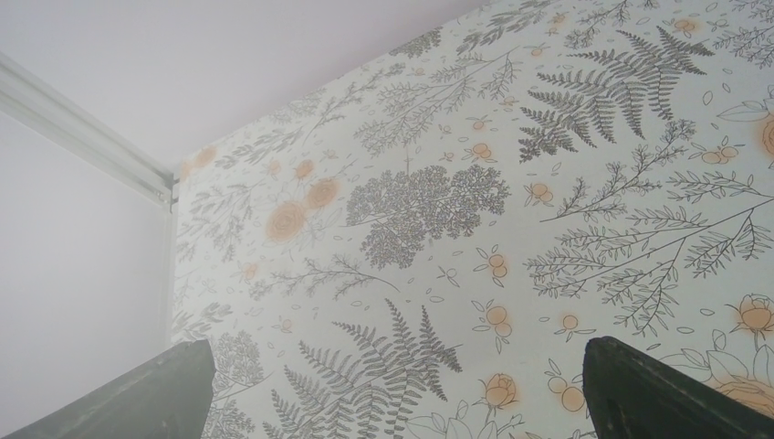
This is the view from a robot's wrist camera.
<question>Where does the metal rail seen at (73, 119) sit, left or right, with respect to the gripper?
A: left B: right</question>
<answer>A</answer>
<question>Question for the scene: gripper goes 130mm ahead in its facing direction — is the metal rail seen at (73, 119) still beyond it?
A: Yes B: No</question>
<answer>A</answer>
